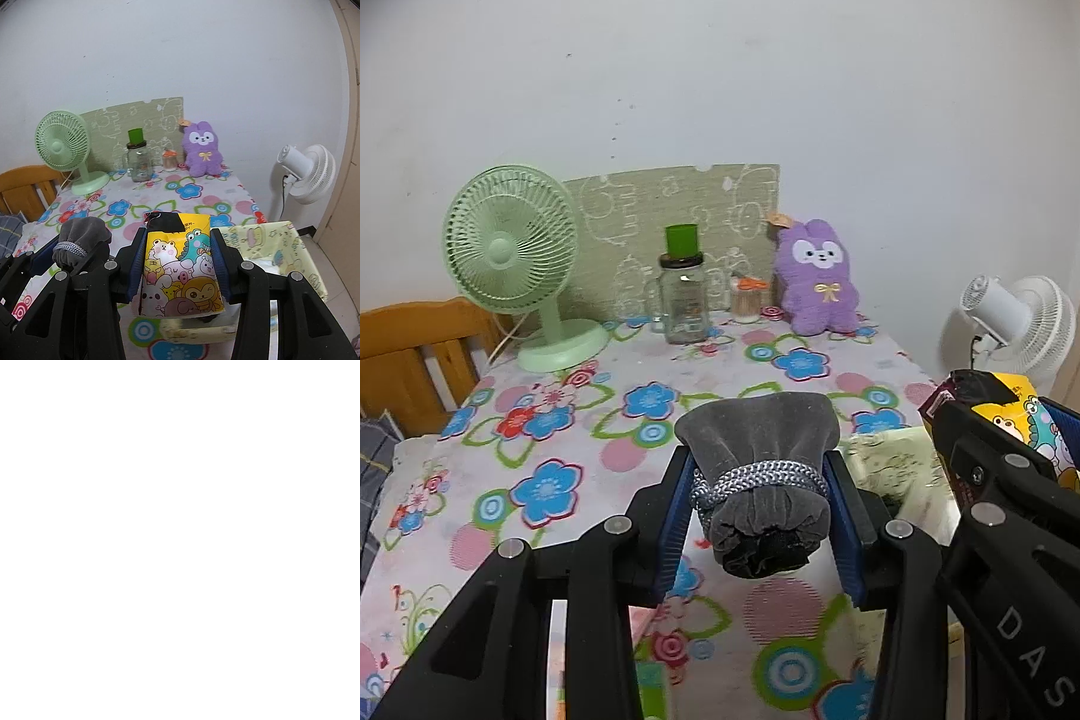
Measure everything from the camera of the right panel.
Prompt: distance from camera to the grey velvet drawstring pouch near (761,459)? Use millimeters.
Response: ~99 mm

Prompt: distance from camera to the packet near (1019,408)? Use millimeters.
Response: ~107 mm

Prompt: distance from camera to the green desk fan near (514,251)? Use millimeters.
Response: ~387 mm

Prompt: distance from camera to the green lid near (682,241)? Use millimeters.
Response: ~529 mm

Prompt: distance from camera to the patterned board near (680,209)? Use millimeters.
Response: ~625 mm

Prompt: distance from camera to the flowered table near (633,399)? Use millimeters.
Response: ~461 mm

